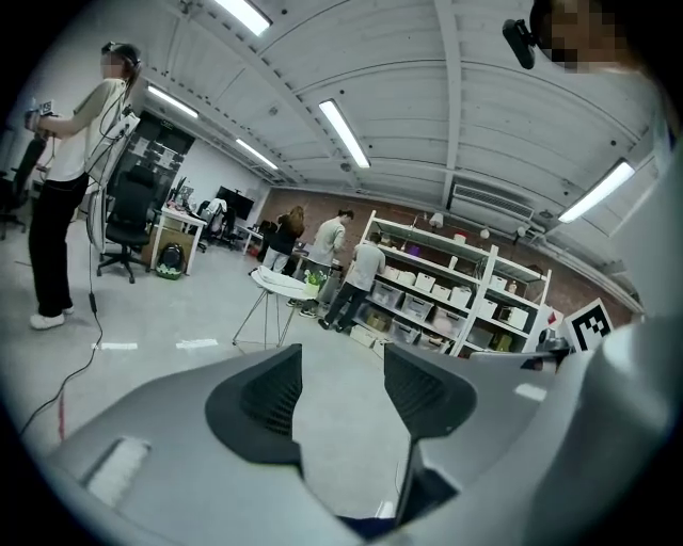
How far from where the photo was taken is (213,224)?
282.8cm

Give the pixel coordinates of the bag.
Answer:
(280, 278)

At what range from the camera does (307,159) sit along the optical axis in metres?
3.068

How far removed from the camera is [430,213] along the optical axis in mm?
2813

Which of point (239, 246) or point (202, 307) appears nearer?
point (202, 307)

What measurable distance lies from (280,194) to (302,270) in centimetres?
291.9

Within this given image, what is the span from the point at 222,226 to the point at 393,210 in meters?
4.636

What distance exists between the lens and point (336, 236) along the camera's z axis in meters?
2.150

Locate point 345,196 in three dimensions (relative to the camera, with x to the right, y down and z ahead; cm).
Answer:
(2.1, -176.8, 373.4)

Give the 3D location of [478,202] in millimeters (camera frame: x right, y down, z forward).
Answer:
(1961, -982, 1855)

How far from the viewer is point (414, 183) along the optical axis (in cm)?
268.5

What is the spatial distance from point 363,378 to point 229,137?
5314 mm

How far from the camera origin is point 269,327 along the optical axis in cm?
156.3

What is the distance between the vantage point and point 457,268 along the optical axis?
95.49 inches

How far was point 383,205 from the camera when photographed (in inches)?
128.47

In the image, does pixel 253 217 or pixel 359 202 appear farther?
pixel 253 217

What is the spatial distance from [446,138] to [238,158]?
4.990 metres

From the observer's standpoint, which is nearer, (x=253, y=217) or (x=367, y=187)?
(x=367, y=187)
